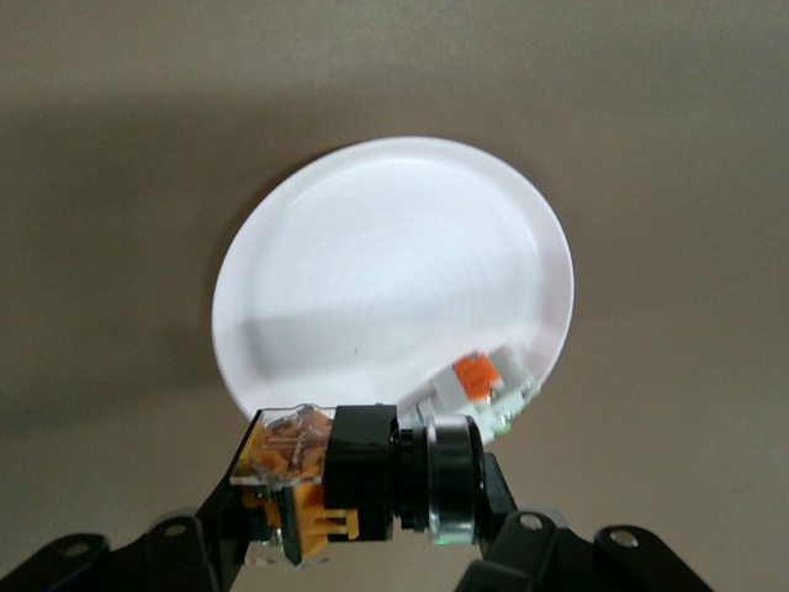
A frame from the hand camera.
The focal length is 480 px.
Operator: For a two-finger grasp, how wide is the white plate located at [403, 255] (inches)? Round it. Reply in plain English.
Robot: The breadth of the white plate located at [403, 255] is about 7 in.
